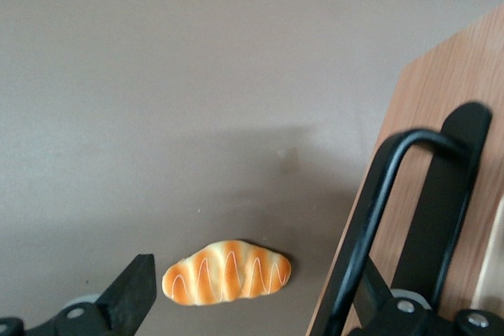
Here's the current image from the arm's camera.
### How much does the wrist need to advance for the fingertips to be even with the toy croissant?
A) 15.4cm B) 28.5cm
A

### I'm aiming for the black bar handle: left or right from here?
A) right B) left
A

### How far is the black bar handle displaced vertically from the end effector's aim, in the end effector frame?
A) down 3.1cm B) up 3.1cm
B

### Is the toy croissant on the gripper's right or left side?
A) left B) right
A

